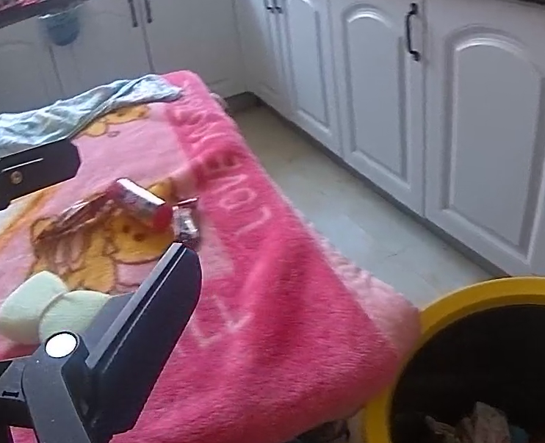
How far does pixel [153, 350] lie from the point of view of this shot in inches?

roughly 3.9 inches

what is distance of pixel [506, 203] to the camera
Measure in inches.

roughly 32.5 inches

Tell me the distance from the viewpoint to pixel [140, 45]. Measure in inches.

roughly 68.9 inches

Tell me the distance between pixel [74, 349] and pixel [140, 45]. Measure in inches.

roughly 74.7 inches

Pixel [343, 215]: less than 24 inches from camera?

no

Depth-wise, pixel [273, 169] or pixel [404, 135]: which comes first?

pixel [404, 135]

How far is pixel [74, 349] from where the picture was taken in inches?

roughly 3.3 inches

